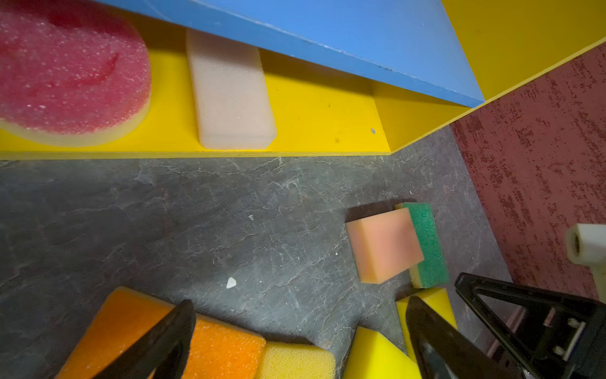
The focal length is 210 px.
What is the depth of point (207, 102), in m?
0.188
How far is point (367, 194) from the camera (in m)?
0.320
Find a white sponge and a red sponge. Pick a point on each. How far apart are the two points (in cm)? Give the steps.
White sponge: pixel (229, 95), depth ≈ 20.1 cm
Red sponge: pixel (65, 75), depth ≈ 13.3 cm
Difference across the image ≈ 8.1 cm
Depth difference = 20.1 − 13.3 = 6.8 cm
Straight-line distance = √(difference across the image² + depth difference²) = √(8.1² + 6.8²) = 10.6 cm
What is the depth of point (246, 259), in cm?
20.5
